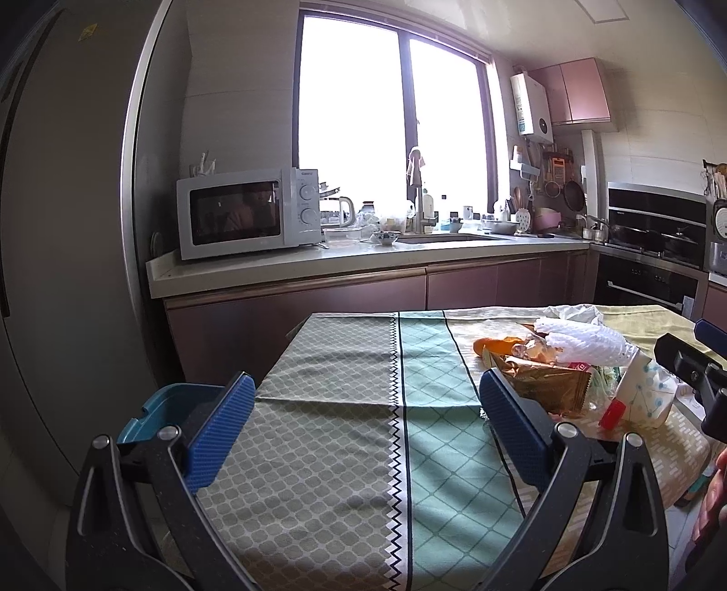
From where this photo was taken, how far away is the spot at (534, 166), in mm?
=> 1709 millimetres
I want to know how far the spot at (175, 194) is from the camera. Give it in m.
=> 0.804 metres
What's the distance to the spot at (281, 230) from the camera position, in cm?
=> 78.7 centimetres
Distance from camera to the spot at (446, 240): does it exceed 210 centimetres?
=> No
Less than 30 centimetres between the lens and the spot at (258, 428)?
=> Yes
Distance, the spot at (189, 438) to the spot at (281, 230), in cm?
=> 78.5 centimetres
